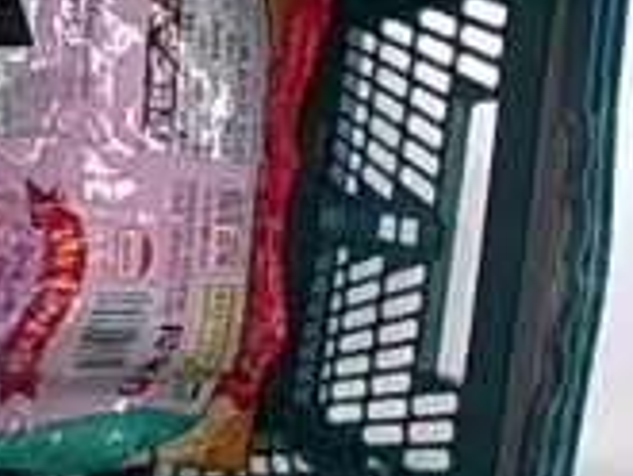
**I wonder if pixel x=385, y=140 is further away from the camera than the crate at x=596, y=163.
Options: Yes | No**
Yes

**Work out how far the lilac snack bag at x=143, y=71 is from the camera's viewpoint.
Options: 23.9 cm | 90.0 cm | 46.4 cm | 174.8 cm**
23.9 cm

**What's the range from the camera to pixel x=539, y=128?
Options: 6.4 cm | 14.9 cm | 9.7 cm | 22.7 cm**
22.7 cm

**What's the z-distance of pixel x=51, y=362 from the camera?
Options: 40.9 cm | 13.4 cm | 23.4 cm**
23.4 cm

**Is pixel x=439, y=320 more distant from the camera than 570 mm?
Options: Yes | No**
No

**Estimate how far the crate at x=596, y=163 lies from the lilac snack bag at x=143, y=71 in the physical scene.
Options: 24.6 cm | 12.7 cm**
12.7 cm

